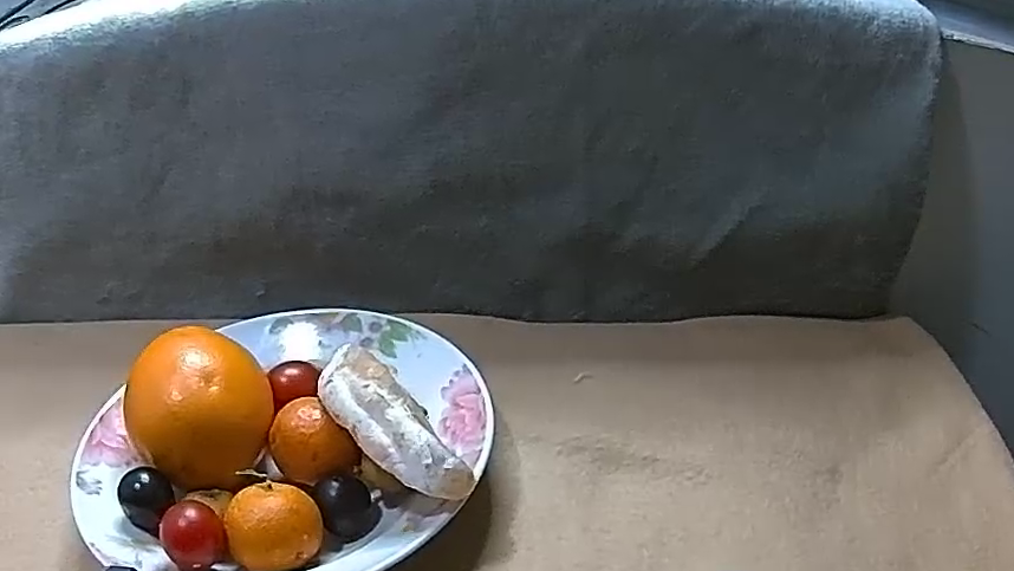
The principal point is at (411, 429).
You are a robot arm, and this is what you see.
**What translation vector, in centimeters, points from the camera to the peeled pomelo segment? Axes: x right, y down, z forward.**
(-0.7, 1.3, 24.5)

